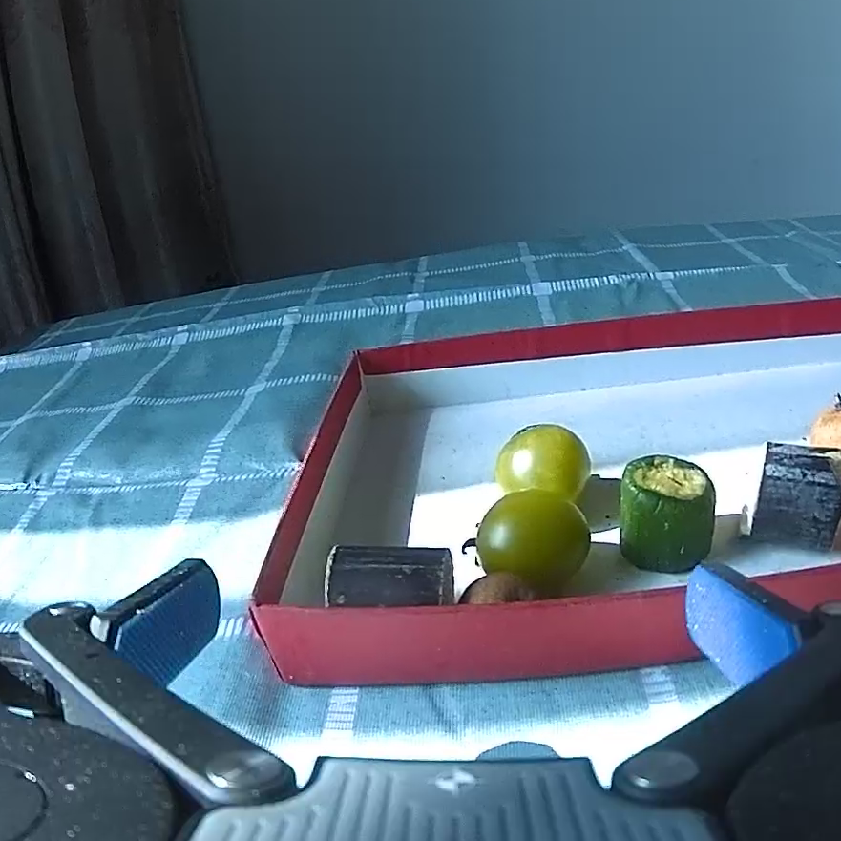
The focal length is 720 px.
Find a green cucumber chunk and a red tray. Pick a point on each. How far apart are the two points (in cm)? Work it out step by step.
Green cucumber chunk: pixel (667, 512), depth: about 21.9 cm
Red tray: pixel (473, 631), depth: about 17.9 cm
Gap across the image: about 6.7 cm
Depth gap = 21.9 - 17.9 = 4.0 cm
Straight-line distance = sqrt(gap across the image^2 + depth gap^2) = sqrt(6.7^2 + 4.0^2) = 7.8 cm
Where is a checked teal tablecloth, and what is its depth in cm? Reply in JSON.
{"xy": [91, 437], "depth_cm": 37.4}
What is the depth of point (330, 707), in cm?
19.0
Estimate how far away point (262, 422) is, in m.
0.366
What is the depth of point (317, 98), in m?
1.154
